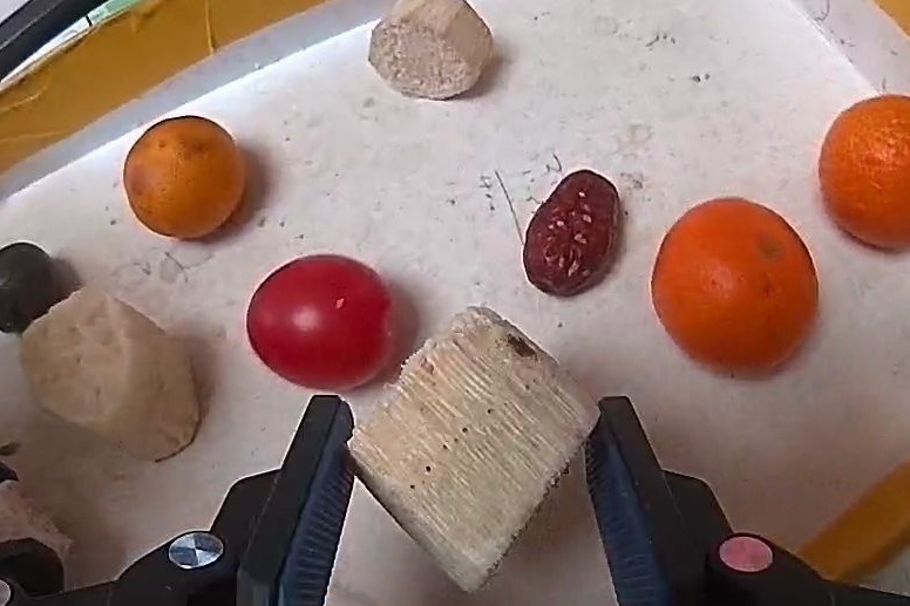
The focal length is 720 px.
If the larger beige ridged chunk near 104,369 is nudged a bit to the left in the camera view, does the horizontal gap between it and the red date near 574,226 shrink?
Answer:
No
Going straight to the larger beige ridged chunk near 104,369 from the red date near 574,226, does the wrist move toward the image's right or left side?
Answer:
Left
